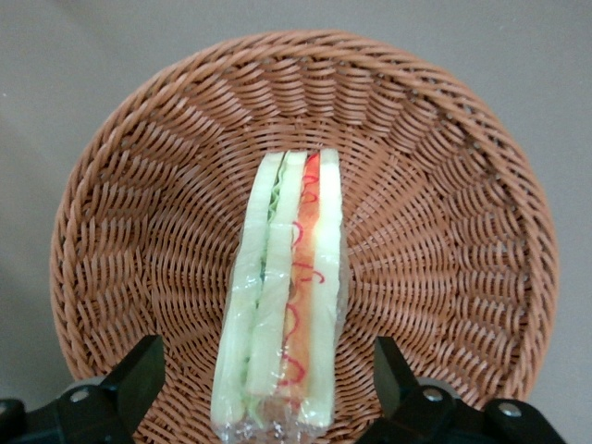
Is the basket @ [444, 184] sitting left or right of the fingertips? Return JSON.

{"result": "right"}

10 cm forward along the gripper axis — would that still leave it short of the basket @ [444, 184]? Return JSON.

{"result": false}

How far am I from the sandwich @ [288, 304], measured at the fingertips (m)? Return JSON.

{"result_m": 0.022}

